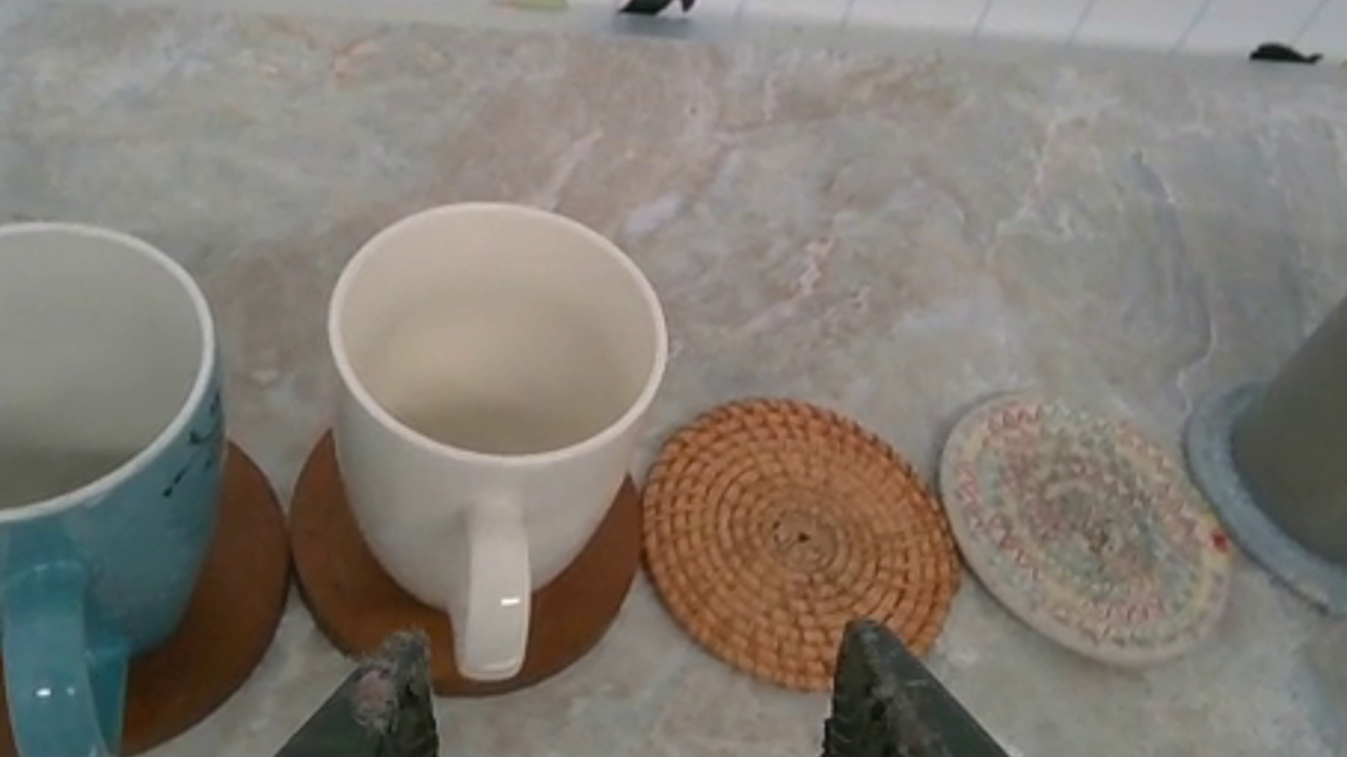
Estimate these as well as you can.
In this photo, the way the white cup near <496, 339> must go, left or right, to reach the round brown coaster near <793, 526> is right.
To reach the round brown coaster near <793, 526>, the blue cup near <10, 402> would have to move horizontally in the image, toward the right.
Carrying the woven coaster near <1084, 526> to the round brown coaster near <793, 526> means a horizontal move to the left in the frame.
